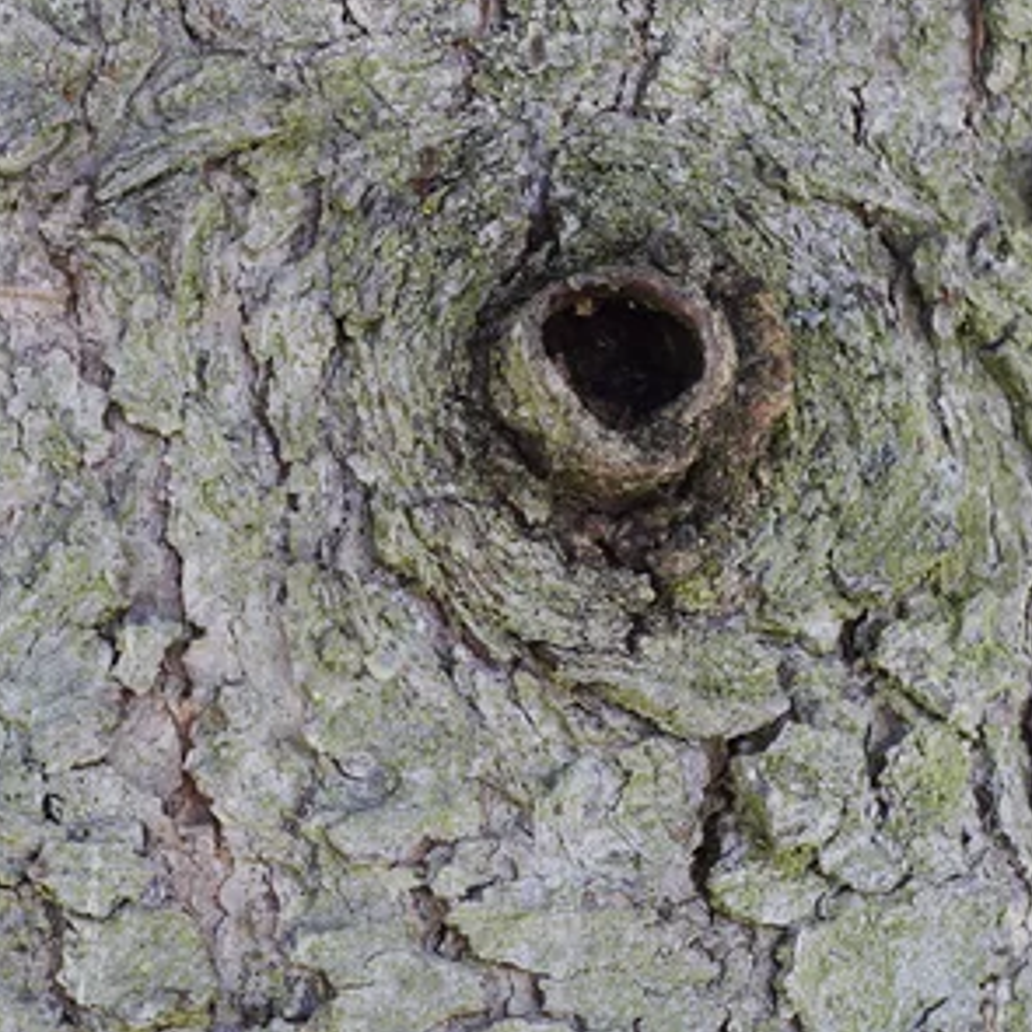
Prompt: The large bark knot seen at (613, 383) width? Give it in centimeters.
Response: 3.4 cm

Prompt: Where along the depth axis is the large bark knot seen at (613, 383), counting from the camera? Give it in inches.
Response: 19.7 in

